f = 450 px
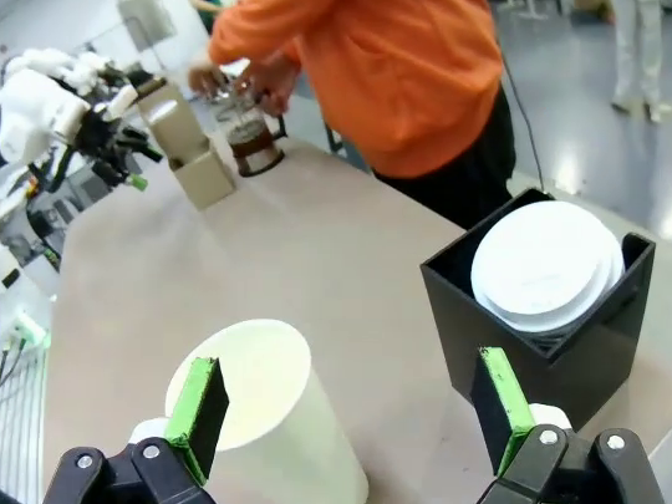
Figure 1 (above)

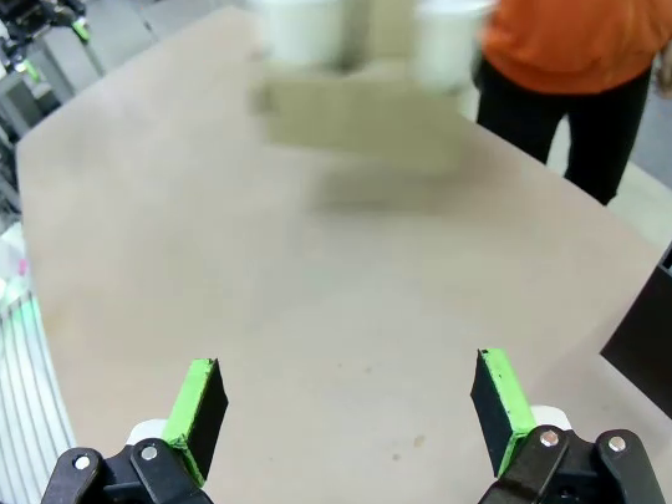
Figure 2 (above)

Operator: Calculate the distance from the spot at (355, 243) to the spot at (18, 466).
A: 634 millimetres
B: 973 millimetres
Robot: A
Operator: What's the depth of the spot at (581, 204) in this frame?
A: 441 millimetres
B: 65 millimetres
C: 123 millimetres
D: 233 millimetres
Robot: A
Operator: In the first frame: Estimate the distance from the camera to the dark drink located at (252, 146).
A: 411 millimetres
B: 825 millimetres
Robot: B
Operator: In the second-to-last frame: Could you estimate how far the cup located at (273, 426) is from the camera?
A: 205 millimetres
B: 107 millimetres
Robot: A
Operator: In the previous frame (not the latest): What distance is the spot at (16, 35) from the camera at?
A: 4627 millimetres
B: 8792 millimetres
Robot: A
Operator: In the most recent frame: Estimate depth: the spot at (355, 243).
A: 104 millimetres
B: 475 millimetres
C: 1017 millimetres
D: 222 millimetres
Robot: B
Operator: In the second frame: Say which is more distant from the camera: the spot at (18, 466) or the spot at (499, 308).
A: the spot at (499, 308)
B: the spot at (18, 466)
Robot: B
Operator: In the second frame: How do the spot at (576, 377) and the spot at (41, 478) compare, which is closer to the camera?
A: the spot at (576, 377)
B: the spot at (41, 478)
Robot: A
